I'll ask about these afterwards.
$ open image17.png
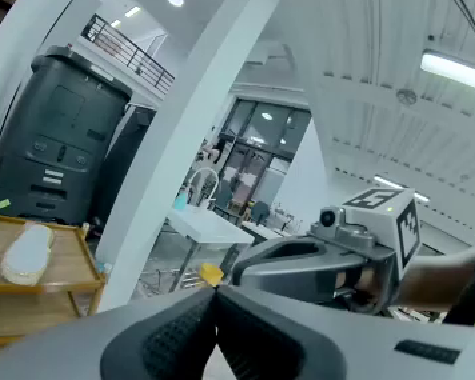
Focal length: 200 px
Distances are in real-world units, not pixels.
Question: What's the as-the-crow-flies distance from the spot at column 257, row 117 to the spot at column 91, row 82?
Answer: The distance of the spot at column 257, row 117 from the spot at column 91, row 82 is about 6.26 m.

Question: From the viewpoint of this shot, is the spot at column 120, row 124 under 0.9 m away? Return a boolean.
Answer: false

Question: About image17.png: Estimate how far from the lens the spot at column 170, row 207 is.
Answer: The camera sees the spot at column 170, row 207 at a depth of 1.09 m.

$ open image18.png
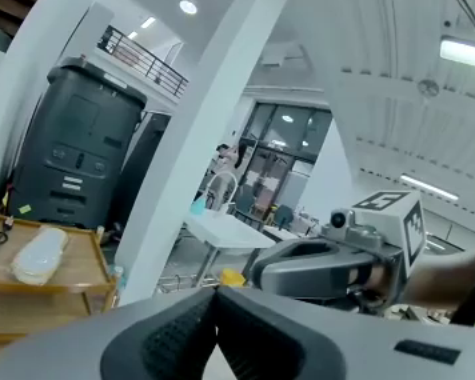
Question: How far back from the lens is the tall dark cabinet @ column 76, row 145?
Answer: Relative to the camera, the tall dark cabinet @ column 76, row 145 sits at a depth of 0.83 m.

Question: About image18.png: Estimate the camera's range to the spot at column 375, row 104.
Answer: The distance from the camera to the spot at column 375, row 104 is 2.45 m.

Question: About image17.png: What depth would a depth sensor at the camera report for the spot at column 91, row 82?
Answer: The spot at column 91, row 82 has a depth from the camera of 0.79 m.

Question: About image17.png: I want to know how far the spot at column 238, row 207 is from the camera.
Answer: The distance between the lens and the spot at column 238, row 207 is 6.03 m.

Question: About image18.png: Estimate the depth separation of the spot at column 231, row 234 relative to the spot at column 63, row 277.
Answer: The depth of the spot at column 231, row 234 exceeds that of the spot at column 63, row 277 by 0.80 m.

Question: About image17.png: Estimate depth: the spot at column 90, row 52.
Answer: In camera coordinates, the spot at column 90, row 52 has a depth of 3.35 m.

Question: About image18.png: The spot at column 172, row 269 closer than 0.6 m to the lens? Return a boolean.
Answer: false

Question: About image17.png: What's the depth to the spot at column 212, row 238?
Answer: The spot at column 212, row 238 is at a depth of 1.08 m.

